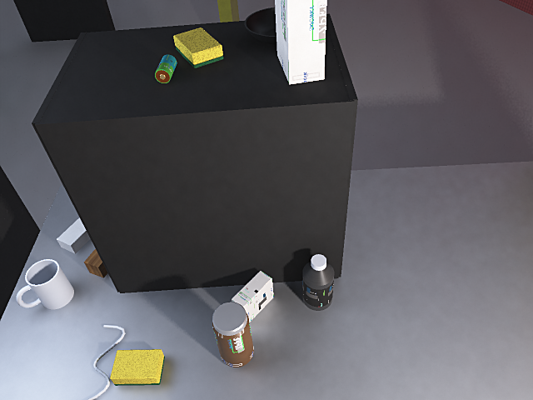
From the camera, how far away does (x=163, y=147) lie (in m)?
0.743

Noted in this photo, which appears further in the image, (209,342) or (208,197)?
(209,342)

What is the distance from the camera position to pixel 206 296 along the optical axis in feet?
3.308

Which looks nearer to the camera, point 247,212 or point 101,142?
point 101,142

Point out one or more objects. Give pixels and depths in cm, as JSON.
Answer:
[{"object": "sponge", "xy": [198, 47], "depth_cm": 79.0}, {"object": "cube", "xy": [96, 265], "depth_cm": 103.5}]

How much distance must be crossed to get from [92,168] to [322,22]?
0.439m

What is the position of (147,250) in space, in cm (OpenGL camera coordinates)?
(-23.9, -10.1, -92.5)

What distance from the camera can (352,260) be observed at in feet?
3.456

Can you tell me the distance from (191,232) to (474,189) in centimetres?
75.1

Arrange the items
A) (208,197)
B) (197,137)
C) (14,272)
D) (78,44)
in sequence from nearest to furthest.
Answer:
(197,137) < (208,197) < (78,44) < (14,272)

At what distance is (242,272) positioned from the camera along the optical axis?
989 millimetres

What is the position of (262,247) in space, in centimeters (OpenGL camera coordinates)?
(-0.8, -9.7, -93.4)

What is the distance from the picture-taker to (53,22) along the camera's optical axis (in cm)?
323.3

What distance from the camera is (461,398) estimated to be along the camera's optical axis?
824mm

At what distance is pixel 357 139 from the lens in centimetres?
232.2

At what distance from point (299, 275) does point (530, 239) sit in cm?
55.0

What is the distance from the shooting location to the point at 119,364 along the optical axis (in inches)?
34.39

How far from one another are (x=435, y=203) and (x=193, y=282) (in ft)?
2.071
